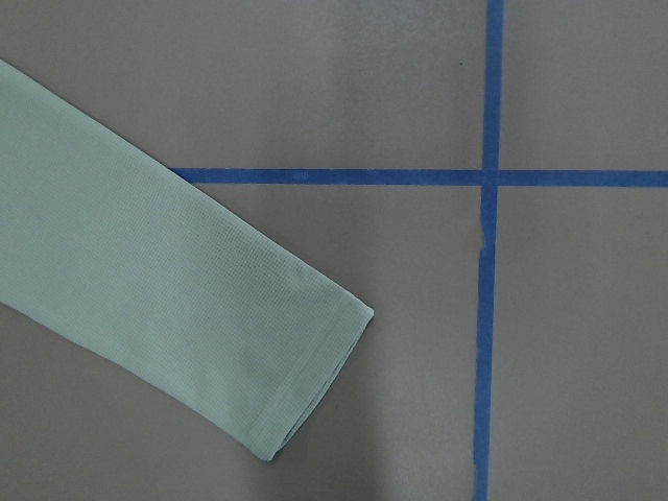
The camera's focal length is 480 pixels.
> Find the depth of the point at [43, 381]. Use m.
0.343m
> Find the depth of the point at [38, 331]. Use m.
0.342m
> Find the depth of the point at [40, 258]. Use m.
0.340m
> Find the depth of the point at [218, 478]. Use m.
0.330m
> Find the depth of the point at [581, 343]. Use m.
0.300m
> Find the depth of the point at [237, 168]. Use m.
0.322m
